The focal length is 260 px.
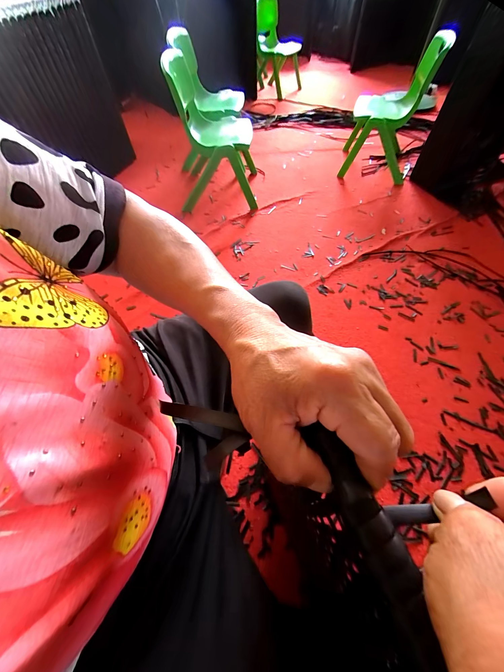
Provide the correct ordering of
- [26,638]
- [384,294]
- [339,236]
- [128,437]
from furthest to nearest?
[339,236] → [384,294] → [128,437] → [26,638]

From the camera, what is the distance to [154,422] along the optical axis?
8.47 inches

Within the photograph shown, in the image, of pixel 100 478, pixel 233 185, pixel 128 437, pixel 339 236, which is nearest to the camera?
pixel 100 478

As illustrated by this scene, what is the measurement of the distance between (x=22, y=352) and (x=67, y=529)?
0.10 m

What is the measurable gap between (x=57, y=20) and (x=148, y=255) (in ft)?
5.82

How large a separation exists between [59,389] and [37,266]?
0.08 metres

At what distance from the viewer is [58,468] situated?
136 mm

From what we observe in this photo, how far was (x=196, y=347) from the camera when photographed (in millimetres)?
375

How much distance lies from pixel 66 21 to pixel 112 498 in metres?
1.96

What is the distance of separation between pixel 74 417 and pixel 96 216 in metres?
0.15

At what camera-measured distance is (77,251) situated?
20.3 centimetres

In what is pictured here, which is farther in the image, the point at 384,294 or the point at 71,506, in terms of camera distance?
the point at 384,294

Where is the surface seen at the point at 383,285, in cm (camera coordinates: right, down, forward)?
(52.0, -19.9, 102.7)

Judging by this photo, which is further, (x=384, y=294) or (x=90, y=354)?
(x=384, y=294)

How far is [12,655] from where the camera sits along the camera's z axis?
0.352ft

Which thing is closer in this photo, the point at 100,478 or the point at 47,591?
the point at 47,591

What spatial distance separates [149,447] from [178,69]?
5.392 feet

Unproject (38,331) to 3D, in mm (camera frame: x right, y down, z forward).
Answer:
(-121, -2, 147)

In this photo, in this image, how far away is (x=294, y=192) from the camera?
139.4 centimetres

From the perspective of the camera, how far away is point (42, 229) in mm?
180

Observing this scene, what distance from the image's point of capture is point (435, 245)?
45.05 inches

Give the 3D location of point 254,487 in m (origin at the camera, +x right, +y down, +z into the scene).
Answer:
(0.007, 0.392, 0.670)

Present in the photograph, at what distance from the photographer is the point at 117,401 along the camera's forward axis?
18.1 centimetres
